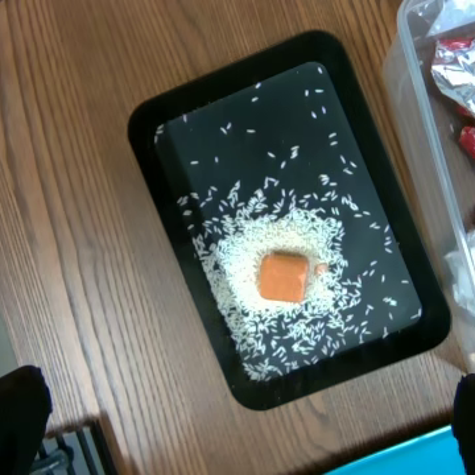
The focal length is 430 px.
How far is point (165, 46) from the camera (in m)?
0.384
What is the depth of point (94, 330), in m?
0.398
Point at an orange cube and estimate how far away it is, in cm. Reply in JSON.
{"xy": [284, 268], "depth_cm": 35.5}
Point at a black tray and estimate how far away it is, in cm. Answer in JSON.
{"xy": [313, 46], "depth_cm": 36.6}
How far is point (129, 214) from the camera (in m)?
0.392
